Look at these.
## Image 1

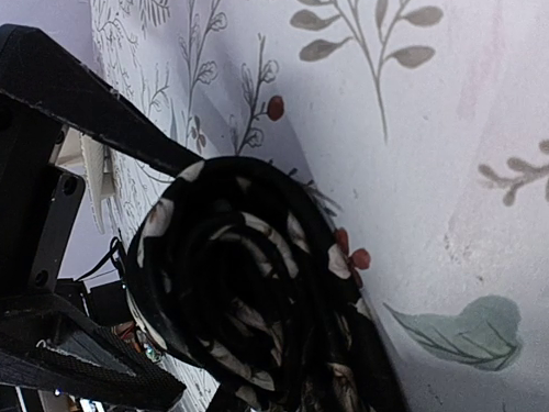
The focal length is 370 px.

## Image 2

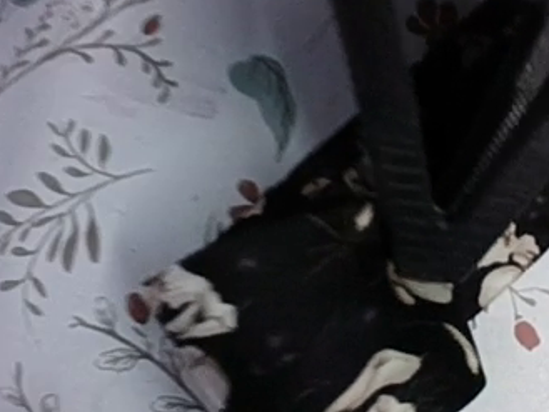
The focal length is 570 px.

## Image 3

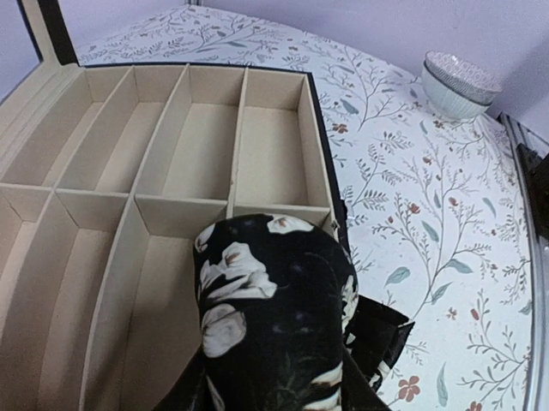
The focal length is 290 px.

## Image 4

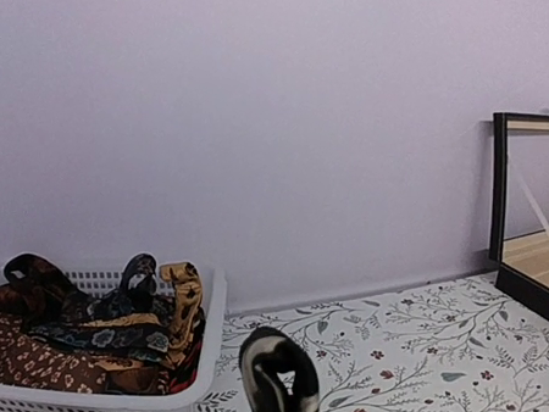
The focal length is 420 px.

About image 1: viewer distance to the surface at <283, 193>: 8.3 centimeters
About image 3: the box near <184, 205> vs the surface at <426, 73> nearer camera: The box near <184, 205>
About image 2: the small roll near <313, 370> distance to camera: 9.5 centimeters
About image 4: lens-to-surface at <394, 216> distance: 64.1 centimeters
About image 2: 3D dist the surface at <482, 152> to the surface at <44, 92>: 11.5 centimeters
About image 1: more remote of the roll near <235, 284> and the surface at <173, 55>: The surface at <173, 55>
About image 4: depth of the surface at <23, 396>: 27.2 centimeters
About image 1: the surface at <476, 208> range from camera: 4.8 centimeters
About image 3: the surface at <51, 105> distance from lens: 20.0 centimeters
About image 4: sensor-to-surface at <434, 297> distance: 61.6 centimeters
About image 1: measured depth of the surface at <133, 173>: 29.9 centimeters
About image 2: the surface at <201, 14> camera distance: 14.8 centimeters
